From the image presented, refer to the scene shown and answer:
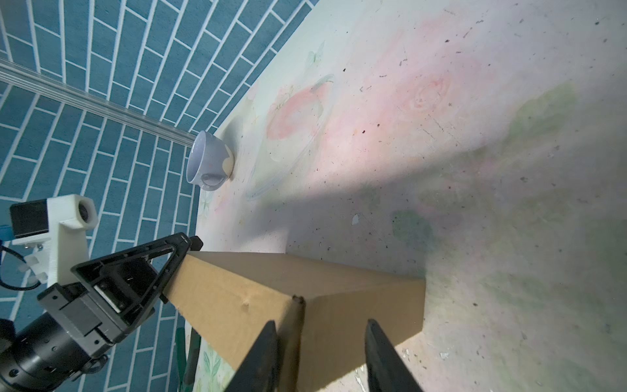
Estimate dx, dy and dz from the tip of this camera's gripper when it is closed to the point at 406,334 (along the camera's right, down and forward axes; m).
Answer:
(0.066, 0.040, 0.072)

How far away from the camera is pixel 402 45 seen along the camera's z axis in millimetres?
260

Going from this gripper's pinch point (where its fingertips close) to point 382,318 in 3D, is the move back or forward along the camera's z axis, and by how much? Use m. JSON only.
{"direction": "forward", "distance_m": 0.046}

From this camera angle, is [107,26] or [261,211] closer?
[261,211]

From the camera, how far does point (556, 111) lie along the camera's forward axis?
0.510 feet

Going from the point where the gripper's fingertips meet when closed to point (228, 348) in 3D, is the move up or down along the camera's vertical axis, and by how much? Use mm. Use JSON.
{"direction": "down", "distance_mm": 23}

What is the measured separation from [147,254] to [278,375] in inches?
7.56

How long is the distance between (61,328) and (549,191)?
40.0cm

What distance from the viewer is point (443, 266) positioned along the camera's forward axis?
0.186 m

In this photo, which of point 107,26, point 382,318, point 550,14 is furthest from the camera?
point 107,26

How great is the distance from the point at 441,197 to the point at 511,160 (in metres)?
0.054

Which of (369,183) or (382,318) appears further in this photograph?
(369,183)

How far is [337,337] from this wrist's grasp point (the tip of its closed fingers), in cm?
2.1

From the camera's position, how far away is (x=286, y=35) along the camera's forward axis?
19.62 inches

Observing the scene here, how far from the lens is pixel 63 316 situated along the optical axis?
17.7 centimetres

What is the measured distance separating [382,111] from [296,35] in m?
0.313

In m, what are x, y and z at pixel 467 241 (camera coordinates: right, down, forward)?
(0.119, 0.027, 0.177)

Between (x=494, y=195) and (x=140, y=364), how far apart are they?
0.791 meters

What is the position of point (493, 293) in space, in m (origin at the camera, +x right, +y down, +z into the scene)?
(0.126, 0.059, 0.160)

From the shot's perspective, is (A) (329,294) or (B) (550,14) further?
(B) (550,14)

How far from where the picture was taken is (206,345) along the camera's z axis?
0.468 metres

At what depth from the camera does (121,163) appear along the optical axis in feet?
2.090

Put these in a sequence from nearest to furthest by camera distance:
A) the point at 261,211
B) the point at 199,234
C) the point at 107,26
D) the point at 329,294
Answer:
1. the point at 329,294
2. the point at 261,211
3. the point at 107,26
4. the point at 199,234

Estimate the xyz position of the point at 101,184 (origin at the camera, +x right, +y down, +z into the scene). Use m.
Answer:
(-0.585, -0.052, 0.592)

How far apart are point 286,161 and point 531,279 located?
33.1 cm

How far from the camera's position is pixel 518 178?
162 millimetres

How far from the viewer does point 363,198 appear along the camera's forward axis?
0.840 ft
